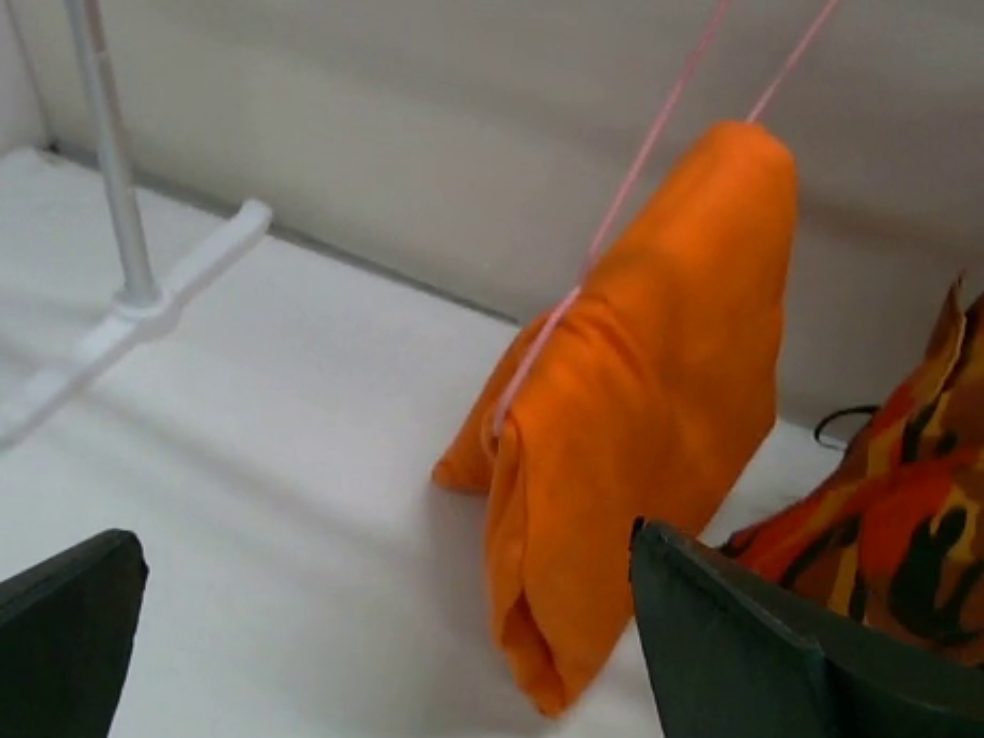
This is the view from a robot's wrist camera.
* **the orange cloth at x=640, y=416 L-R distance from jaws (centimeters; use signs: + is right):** 12.3
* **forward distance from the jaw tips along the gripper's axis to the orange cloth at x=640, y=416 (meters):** 0.206
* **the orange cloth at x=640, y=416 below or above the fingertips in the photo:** above
